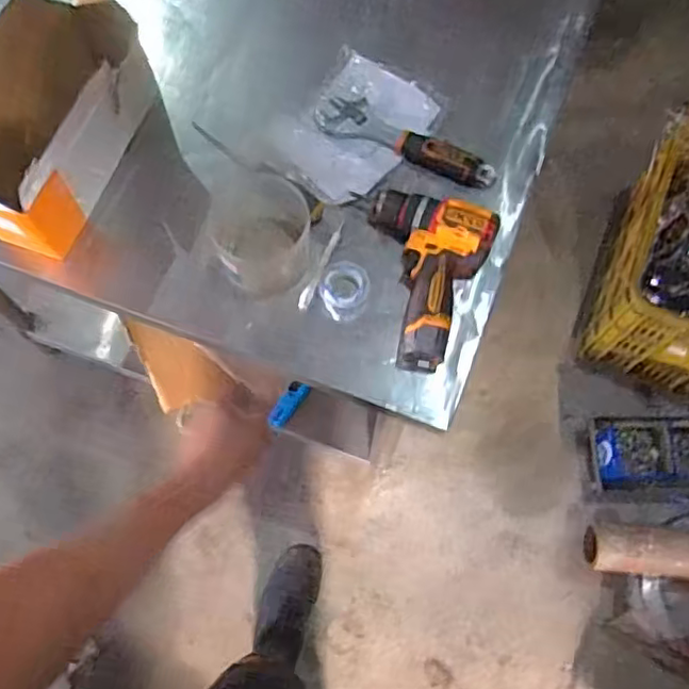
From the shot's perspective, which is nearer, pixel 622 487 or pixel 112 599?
pixel 112 599

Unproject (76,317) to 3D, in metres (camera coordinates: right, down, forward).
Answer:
(-0.596, -0.057, 1.430)

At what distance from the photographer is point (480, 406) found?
1499mm

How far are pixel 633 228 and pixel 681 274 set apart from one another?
163 mm

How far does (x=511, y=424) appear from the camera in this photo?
1482mm

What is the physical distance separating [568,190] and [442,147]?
88.5cm

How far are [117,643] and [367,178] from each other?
107.6 centimetres

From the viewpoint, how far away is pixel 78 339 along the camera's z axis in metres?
1.447

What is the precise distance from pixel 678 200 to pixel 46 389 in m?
1.502

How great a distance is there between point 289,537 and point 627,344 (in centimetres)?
84.2

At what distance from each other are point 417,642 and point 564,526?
1.340 ft

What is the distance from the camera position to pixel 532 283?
1.584 meters

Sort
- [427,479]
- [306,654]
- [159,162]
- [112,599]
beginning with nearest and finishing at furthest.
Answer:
[112,599] → [159,162] → [306,654] → [427,479]

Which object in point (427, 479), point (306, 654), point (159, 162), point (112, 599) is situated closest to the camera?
point (112, 599)

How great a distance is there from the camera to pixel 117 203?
87.2cm

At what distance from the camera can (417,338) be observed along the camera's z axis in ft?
2.465

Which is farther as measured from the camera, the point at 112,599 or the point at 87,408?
the point at 87,408

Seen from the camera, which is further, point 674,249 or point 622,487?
point 674,249

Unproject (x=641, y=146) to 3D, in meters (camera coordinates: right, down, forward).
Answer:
(0.702, -0.464, 1.604)

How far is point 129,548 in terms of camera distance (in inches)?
18.41

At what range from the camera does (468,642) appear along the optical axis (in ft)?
4.381

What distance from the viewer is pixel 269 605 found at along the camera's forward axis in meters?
1.335

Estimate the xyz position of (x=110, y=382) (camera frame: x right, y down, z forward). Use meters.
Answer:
(-0.546, 0.091, 1.490)
